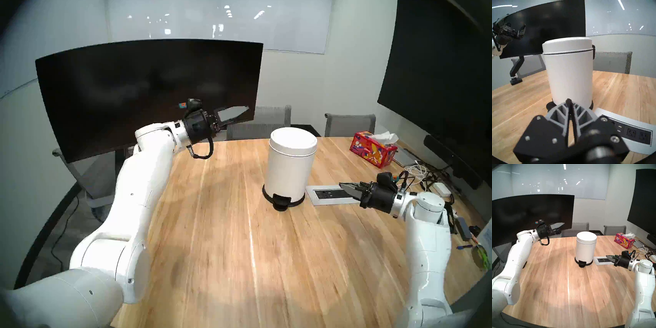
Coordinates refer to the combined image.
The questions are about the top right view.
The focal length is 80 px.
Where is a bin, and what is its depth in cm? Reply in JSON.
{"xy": [569, 73], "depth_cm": 22.3}
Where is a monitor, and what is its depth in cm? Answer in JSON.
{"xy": [553, 22], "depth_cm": 46.7}
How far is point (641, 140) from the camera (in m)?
0.173
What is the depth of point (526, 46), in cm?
58.0
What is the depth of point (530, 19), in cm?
48.4
